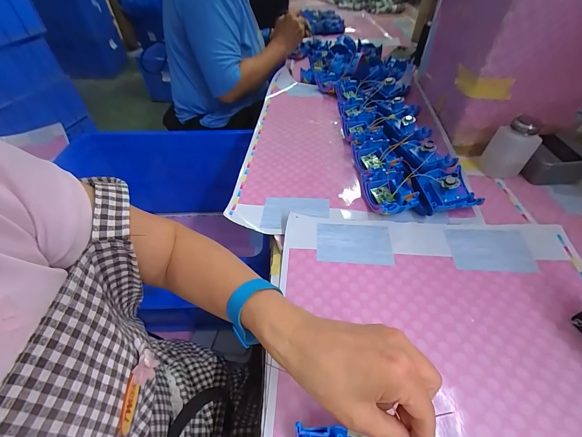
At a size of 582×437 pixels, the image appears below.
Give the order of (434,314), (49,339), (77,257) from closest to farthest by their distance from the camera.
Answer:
(49,339)
(77,257)
(434,314)

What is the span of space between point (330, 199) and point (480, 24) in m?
0.456

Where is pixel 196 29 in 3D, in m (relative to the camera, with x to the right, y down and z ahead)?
(-0.249, -0.498, 0.724)

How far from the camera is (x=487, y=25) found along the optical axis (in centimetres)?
52.3

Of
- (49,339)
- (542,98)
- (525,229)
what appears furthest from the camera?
(542,98)

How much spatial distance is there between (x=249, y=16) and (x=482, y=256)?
82.5 cm

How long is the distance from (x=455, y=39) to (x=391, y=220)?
1.470 ft

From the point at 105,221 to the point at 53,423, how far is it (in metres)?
0.130

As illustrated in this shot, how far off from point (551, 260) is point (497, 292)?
105mm

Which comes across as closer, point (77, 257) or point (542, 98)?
point (77, 257)

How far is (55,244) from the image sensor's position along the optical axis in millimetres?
186

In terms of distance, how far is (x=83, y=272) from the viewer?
19.5cm

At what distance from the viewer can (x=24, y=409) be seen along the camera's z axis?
14.7 cm

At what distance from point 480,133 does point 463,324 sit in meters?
0.381

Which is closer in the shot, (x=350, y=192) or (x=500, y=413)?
(x=500, y=413)

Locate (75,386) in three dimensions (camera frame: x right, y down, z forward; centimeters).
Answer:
(-13.3, 10.4, 17.0)

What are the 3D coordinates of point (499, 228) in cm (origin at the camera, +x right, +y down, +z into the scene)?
(32.1, 1.5, 42.4)

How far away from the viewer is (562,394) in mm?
278

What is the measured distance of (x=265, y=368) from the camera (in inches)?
11.65

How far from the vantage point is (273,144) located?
1.940 feet

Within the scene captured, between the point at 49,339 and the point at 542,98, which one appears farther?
the point at 542,98

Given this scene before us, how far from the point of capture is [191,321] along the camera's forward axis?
30.70 inches

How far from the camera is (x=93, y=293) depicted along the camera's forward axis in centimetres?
19.8
